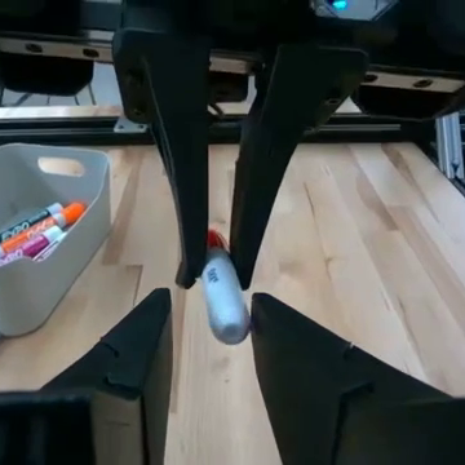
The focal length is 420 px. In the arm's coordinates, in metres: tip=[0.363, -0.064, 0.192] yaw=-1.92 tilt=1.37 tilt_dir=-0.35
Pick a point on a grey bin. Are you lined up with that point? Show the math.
Grey bin: pixel (7, 246)
Spot straight below the gripper: (216, 309)
Offset right in the picture ≈ -0.181 m
Offset up in the picture ≈ 0.265 m
Picture right, in the arm's axes = (cos(yaw), sin(yaw)) = (cos(-1.92), sin(-1.92)) = (-0.342, -0.940)
Picture up, in the arm's axes = (-sin(yaw), cos(yaw)) = (0.940, -0.342)
Move = offset right * picture right + offset up * picture up = -0.181 * (-0.342, -0.940) + 0.265 * (0.940, -0.342) = (0.311, 0.080) m
Target = tip + move = (0.363, -0.064) + (0.311, 0.080) = (0.674, 0.016) m
Length of the move = sqrt(0.311^2 + 0.080^2) = 0.321 m
Lined up (within 0.02 m)? 0.321 >= 0.02, so no
